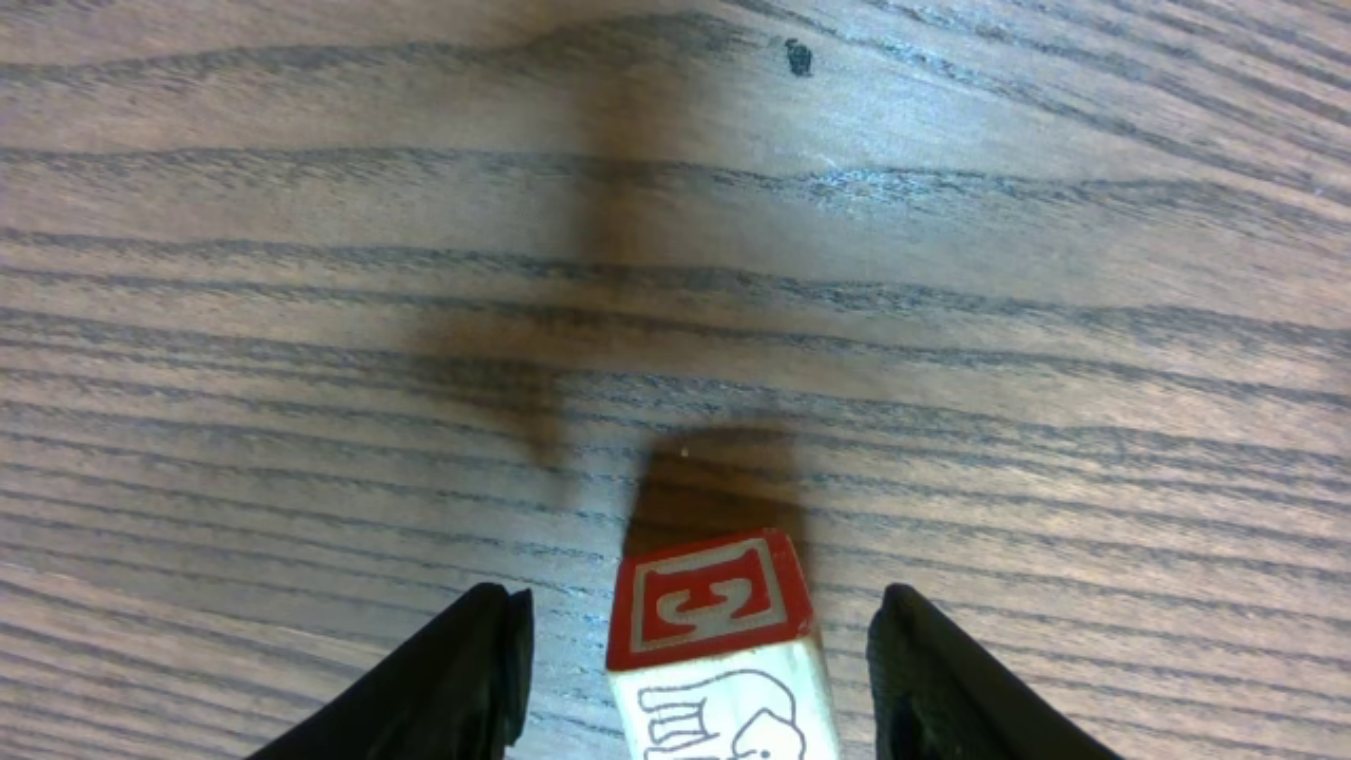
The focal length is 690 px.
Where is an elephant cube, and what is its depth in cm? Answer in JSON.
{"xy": [714, 661], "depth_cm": 9.0}
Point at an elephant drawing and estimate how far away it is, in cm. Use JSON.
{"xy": [701, 729], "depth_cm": 9.3}
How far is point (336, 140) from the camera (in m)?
0.101
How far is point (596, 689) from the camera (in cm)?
12.9
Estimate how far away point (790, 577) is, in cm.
10.3
